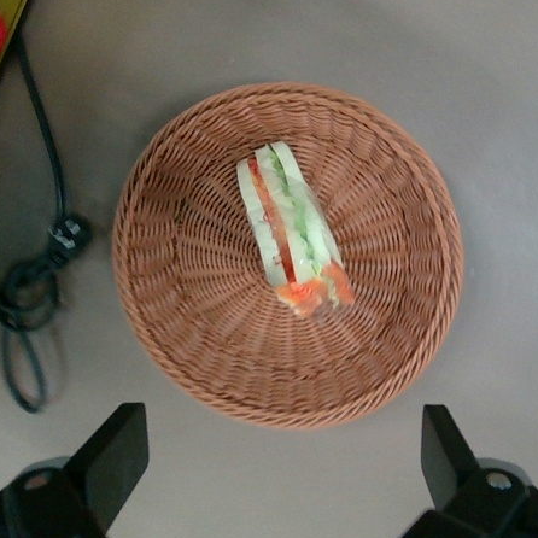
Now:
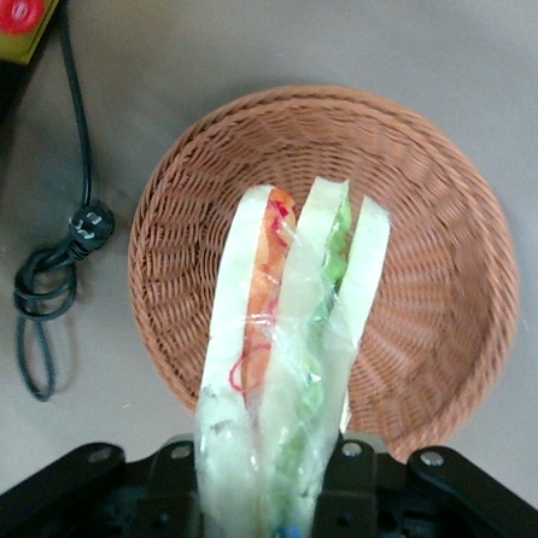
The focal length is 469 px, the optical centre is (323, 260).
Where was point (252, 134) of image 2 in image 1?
[217, 131]
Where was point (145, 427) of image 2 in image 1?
hidden
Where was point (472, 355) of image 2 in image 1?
[432, 301]
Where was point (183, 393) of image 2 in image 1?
[179, 376]
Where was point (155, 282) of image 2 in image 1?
[140, 277]
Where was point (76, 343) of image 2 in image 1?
[63, 351]
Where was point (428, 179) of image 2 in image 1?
[375, 154]
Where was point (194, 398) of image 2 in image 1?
[190, 379]
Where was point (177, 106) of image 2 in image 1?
[141, 115]
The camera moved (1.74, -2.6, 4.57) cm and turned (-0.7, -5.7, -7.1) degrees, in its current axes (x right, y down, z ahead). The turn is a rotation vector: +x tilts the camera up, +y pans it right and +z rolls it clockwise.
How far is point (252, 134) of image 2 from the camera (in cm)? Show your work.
Match in image 1: (217, 131)
Lens distortion: small
Corrected for the turn = (217, 131) rotated by (0.7, 5.7, 7.1) degrees = (281, 118)
Disparity in x = 281 − 252 = 29 px
Pixels from centre = 281 − 323 = -42 px
Depth = (focal length × move right − pixels from centre × move ahead) ÷ disparity = (469 × 1.74 − (-42) × 4.57) ÷ 29 = (816.06 − (-191.94)) ÷ 29 = 1008 ÷ 29 = 34.8 cm
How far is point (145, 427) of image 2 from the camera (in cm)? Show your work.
Match in image 1: hidden, so can't triangulate
Estimated depth ≈ 47.2 cm
